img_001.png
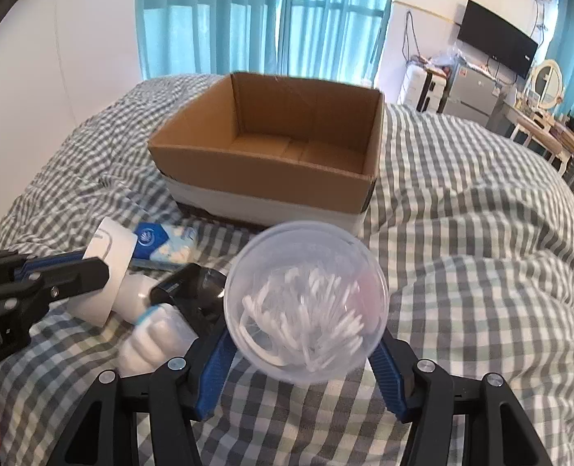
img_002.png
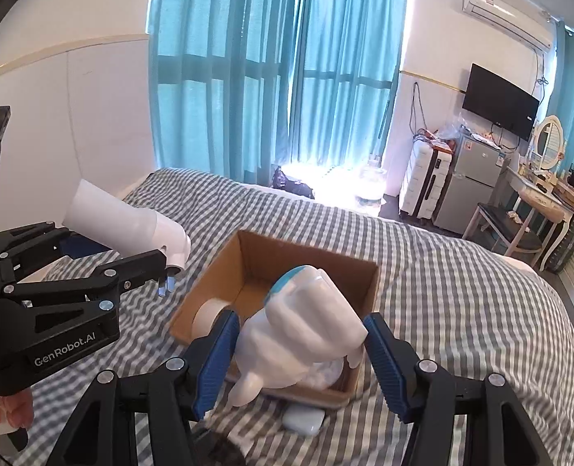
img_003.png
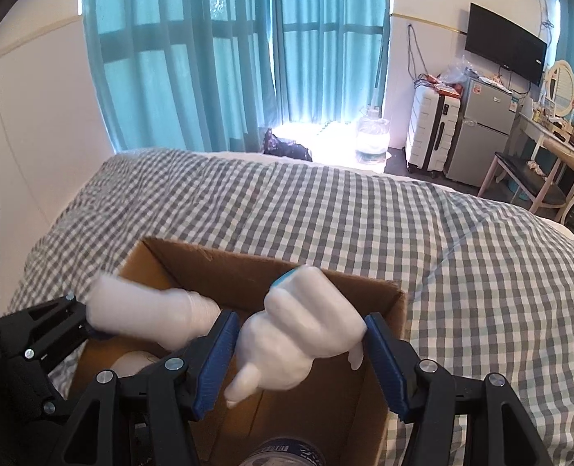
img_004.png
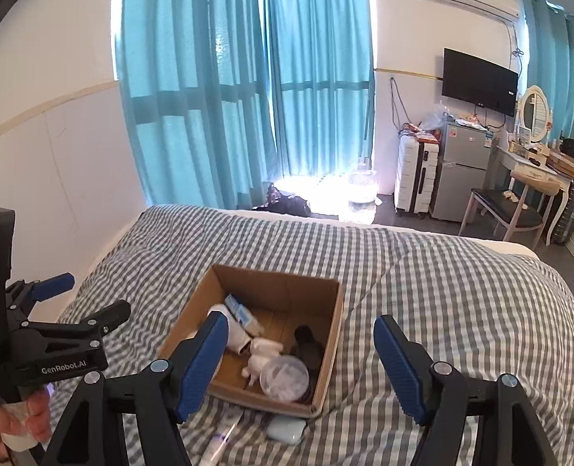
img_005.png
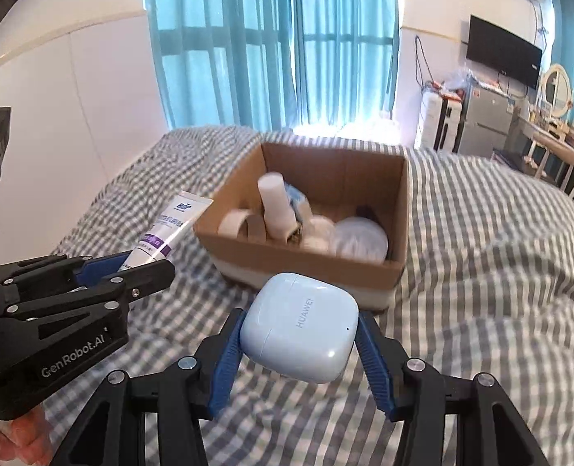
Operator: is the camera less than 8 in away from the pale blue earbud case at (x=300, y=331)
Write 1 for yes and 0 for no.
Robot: 1
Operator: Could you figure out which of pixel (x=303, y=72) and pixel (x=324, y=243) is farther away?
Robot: pixel (x=303, y=72)
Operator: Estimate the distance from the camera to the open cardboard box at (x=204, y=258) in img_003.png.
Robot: 7.5 in
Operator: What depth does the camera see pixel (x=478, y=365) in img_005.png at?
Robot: 5.5 in
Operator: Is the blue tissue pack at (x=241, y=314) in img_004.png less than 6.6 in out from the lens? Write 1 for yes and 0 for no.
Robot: 0
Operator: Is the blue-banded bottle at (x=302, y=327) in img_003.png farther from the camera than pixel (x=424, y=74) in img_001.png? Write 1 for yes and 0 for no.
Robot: 0
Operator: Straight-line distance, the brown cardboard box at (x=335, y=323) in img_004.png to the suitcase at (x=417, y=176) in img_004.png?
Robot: 68.9 in
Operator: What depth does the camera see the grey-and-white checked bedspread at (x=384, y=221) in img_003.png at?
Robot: 12.5 in
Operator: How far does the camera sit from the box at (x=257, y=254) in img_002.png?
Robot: 15.7 in
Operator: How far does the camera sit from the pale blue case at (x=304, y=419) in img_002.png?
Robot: 9.9 in
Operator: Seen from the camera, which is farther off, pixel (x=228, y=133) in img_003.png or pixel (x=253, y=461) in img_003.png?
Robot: pixel (x=228, y=133) in img_003.png
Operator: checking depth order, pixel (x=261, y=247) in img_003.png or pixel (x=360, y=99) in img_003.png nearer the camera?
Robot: pixel (x=261, y=247) in img_003.png
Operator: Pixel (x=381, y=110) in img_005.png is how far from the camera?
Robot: 81.3 in
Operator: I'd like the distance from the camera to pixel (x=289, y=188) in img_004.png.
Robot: 90.9 in
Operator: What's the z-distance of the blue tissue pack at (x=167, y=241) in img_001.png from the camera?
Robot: 9.6 in
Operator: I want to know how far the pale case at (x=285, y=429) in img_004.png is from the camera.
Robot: 10.5 in
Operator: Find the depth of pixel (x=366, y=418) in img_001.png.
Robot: 4.4 in
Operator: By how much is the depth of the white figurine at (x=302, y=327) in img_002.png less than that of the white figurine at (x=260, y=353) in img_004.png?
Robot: 10.2 in
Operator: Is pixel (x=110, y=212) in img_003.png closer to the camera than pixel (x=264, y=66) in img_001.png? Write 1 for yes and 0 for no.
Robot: 1
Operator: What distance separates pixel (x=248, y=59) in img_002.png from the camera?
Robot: 51.3 in
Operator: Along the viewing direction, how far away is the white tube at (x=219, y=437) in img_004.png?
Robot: 10.2 in
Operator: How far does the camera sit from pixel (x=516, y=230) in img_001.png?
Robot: 7.2 in
